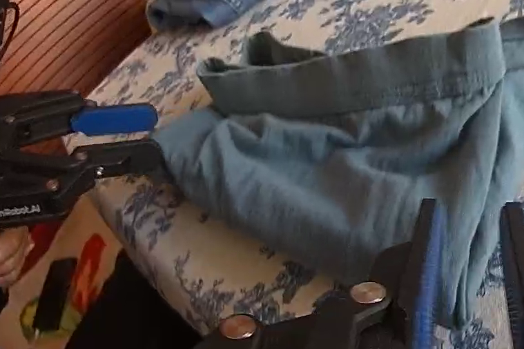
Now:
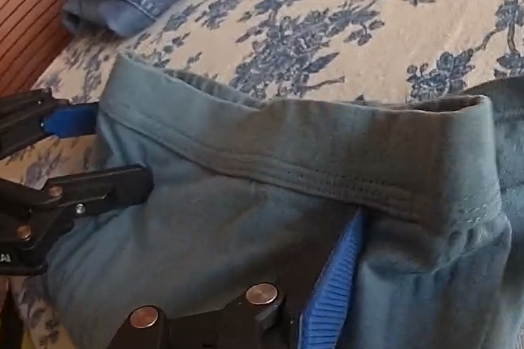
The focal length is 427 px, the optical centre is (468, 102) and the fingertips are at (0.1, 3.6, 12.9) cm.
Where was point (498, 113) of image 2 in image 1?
[514, 35]
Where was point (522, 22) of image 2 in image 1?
out of view
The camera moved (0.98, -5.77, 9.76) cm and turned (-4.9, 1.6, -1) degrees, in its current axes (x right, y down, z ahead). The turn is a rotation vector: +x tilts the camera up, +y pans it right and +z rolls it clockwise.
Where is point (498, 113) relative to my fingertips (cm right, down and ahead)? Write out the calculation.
Same point in image 1: (514, 35)
Lens distortion: small
Without the rotation = (514, 35) rotated by (4.9, -1.6, 1) degrees = (504, -2)
Shift in y = -2 - 113 = -115 px
Pixels from centre = -2 - 102 = -104 px
Depth = (focal length * move down - pixels from centre * move ahead) / shift = (427 * (-5.77) - (-104) * 9.76) / (-115) = (-2463.79 - (-1015.04)) / (-115) = -1448.75 / (-115) = 12.6 cm
Right of the camera = (x - centre x) * depth / focal length = (498 - 468) * 12.6 / 427 = 0.9 cm
Down from the camera = (y - centre y) * depth / focal length = (113 - 102) * 12.6 / 427 = 0.3 cm
Offset = (right, down, depth) - fingertips = (0.9, 0.3, 12.6) - (0.1, 3.6, 12.9) = (0.8, -3.3, -0.3) cm
If I closed now, would that point be between the fingertips? no
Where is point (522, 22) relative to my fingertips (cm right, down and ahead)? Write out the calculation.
Same point in image 1: out of view, so can't triangulate
Estimated depth ~ 21.2 cm
Right of the camera = (x - centre x) * depth / focal length = (522 - 468) * 21.2 / 427 = 2.7 cm
Down from the camera = (y - centre y) * depth / focal length = (22 - 102) * 21.2 / 427 = -4.0 cm
Offset = (right, down, depth) - fingertips = (2.7, -4.0, 21.2) - (0.1, 3.6, 12.9) = (2.6, -7.6, 8.3) cm
If I closed now, would that point be between the fingertips? no
